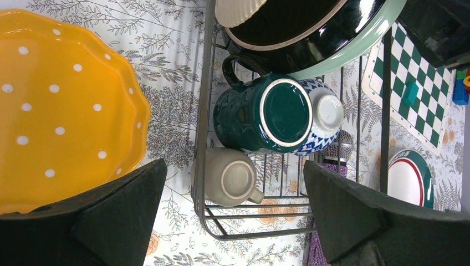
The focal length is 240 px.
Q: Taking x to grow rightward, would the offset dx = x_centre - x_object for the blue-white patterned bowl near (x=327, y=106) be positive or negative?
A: negative
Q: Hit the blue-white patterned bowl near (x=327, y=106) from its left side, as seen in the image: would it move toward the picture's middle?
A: no
